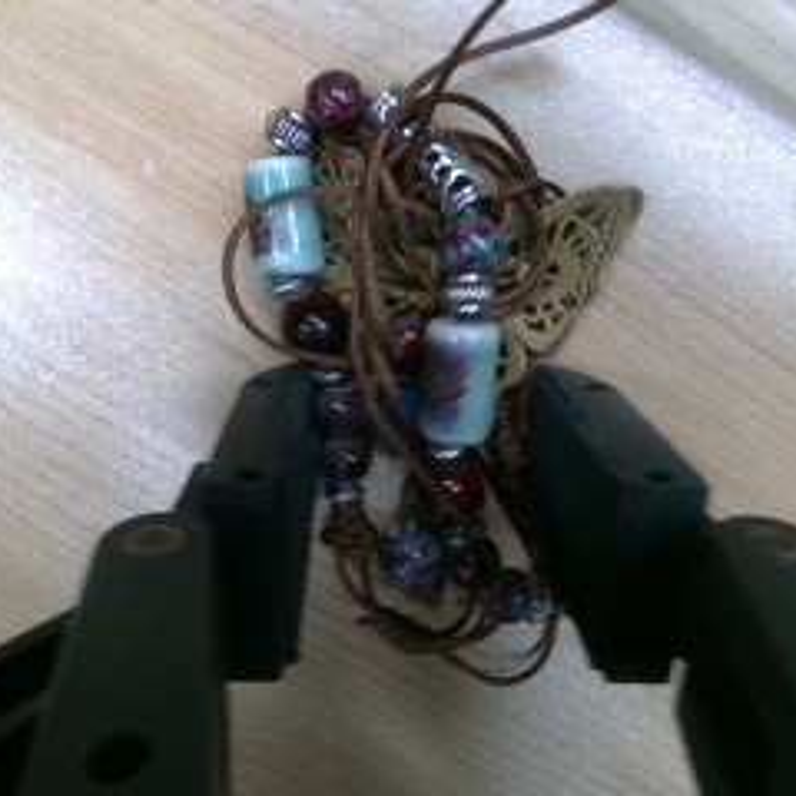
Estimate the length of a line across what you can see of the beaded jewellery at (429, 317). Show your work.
Physical span ~ 4.8 cm
Endpoints: (226, 277), (558, 343)
Apparent span = sqrt((558 - 226)**2 + (343 - 277)**2) = 338 px
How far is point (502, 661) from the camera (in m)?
0.115
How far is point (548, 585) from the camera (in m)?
0.087
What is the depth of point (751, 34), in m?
0.098
